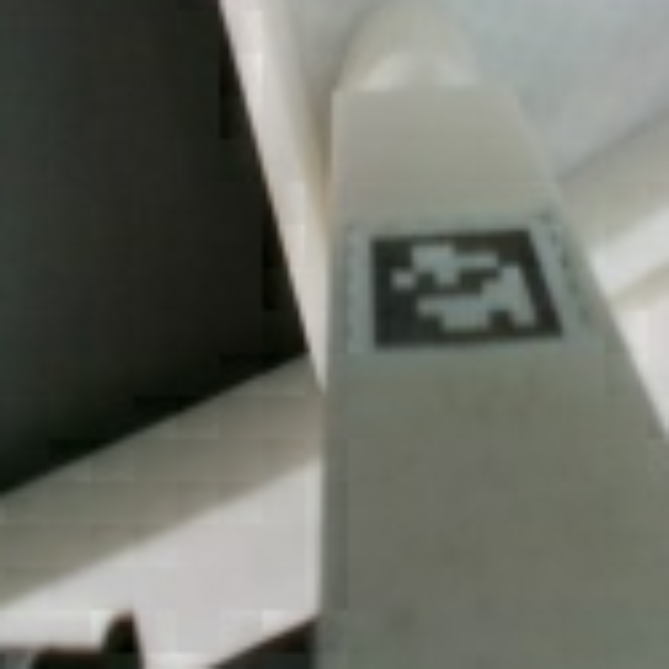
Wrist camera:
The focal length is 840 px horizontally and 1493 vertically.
Looking through the camera, the spot at pixel 88,382 is about 204 millimeters away.
For the spot at pixel 596,264 versus the spot at pixel 516,511, the deeper object is the spot at pixel 596,264.
Out of the spot at pixel 40,462 and the spot at pixel 425,56, the one further from the camera is the spot at pixel 40,462.
Between the spot at pixel 446,88 and the spot at pixel 147,462, the nearer to the camera turns out to be the spot at pixel 446,88.
The direct distance between the spot at pixel 40,462 and the spot at pixel 446,88 works out to 117 millimeters.
